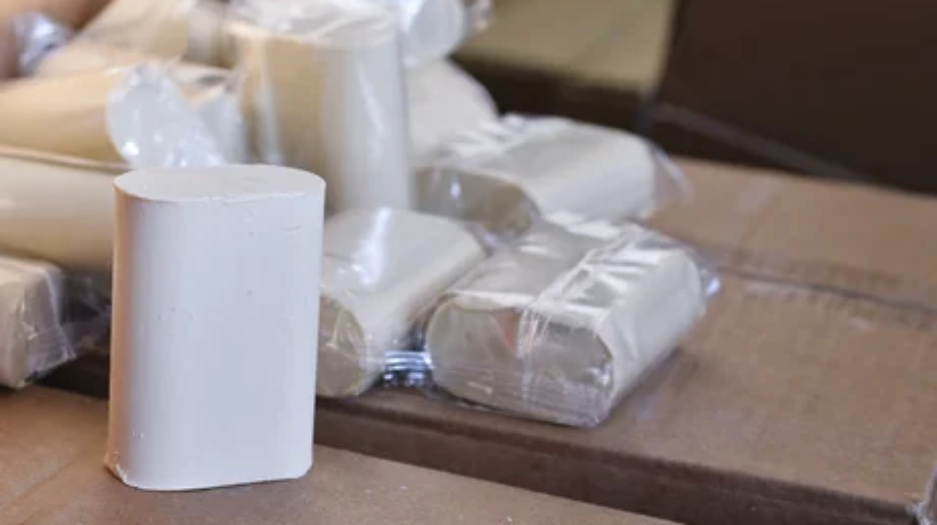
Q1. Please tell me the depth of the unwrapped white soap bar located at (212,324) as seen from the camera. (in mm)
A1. Approximately 729 millimeters

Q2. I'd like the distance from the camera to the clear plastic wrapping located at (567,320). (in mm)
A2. Approximately 799 millimeters

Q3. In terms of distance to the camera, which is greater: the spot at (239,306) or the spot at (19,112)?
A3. The spot at (19,112)

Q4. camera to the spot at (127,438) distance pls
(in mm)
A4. Approximately 741 millimeters

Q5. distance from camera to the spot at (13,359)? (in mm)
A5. Approximately 792 millimeters

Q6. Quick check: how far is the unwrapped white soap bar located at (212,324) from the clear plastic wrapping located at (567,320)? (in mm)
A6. Approximately 130 millimeters

